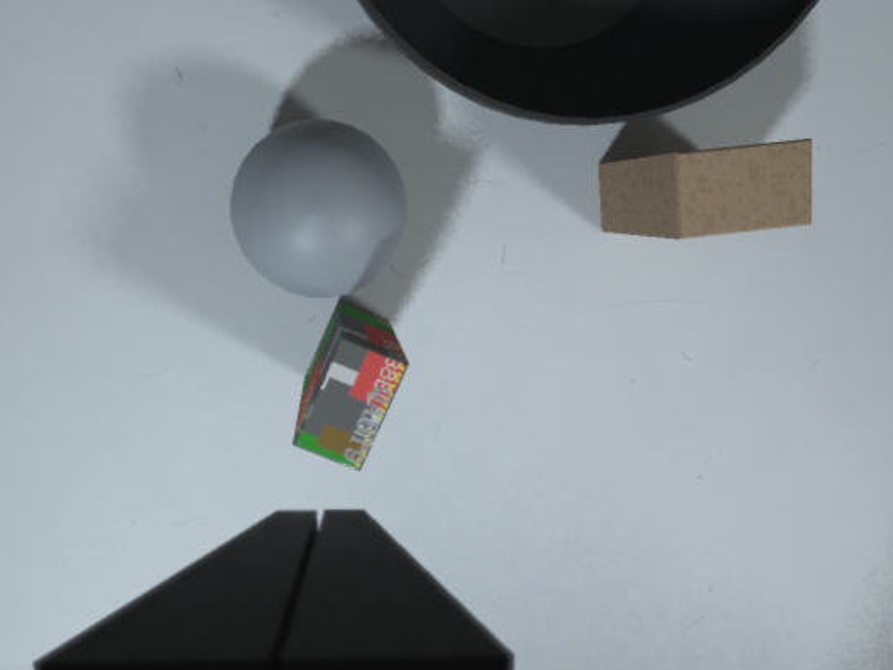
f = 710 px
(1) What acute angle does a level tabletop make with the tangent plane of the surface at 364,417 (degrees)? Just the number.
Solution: 0
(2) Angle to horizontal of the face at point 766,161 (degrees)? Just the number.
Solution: 0
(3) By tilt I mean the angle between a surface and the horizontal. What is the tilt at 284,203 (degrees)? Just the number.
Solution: 21
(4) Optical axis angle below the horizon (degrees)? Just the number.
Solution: 76
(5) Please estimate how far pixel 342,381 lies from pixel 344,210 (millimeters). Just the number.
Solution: 55
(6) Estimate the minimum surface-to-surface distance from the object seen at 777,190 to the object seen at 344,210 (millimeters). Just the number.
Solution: 82
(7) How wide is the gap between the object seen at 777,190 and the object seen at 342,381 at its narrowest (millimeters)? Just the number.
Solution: 95
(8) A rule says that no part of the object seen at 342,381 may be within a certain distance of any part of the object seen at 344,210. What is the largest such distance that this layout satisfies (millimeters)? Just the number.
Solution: 5
